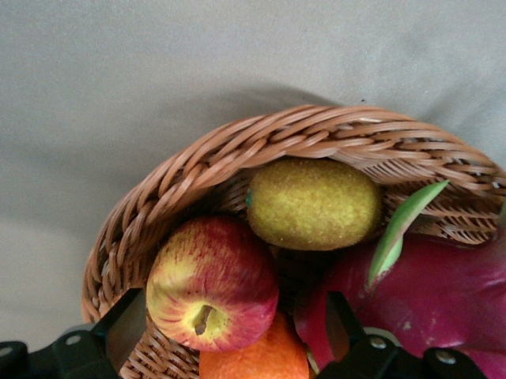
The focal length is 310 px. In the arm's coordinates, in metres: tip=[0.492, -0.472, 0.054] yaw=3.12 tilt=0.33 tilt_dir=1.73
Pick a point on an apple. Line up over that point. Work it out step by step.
Apple: at (211, 283)
Where the gripper would land: (236, 308)
Gap right in the picture ~ -0.011 m
Gap up in the picture ~ 0.028 m
Picture right, in the arm's axes = (cos(yaw), sin(yaw)) = (cos(3.12), sin(3.12)) = (-1.000, 0.022)
Picture up, in the arm's axes = (-sin(yaw), cos(yaw)) = (-0.022, -1.000)
Move = gap right * picture right + gap up * picture up = -0.011 * (-1.000, 0.022) + 0.028 * (-0.022, -1.000) = (0.010, -0.028) m
Target = tip + move = (0.492, -0.472) + (0.010, -0.028) = (0.502, -0.500) m
Distance to move = sqrt(0.010**2 + (-0.028)**2) = 0.030 m
Already lined up (within 0.02 m)? 0.030 >= 0.02, so no
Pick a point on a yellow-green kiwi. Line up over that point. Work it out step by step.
Yellow-green kiwi: at (313, 204)
Where the gripper would land: (236, 308)
Gap right in the picture ~ 0.037 m
Gap up in the picture ~ 0.064 m
Picture right, in the arm's axes = (cos(yaw), sin(yaw)) = (cos(3.12), sin(3.12)) = (-1.000, 0.022)
Picture up, in the arm's axes = (-sin(yaw), cos(yaw)) = (-0.022, -1.000)
Move = gap right * picture right + gap up * picture up = 0.037 * (-1.000, 0.022) + 0.064 * (-0.022, -1.000) = (-0.038, -0.063) m
Target = tip + move = (0.492, -0.472) + (-0.038, -0.063) = (0.454, -0.535) m
Distance to move = sqrt((-0.038)**2 + (-0.063)**2) = 0.074 m
Already lined up (within 0.02 m)? 0.074 >= 0.02, so no
